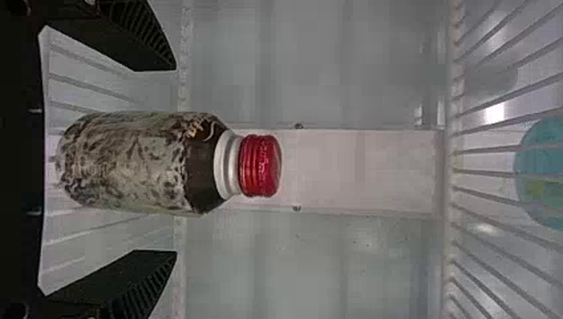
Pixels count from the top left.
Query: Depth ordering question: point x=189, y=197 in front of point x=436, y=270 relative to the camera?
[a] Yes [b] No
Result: [a]
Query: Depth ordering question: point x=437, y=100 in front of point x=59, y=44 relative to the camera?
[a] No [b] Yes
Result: [a]
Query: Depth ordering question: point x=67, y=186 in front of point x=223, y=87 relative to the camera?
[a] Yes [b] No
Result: [a]
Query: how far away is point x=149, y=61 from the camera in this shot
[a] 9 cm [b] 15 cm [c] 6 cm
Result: [b]
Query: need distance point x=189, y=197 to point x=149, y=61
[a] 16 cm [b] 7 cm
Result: [b]
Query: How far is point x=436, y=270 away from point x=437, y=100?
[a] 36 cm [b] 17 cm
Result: [b]
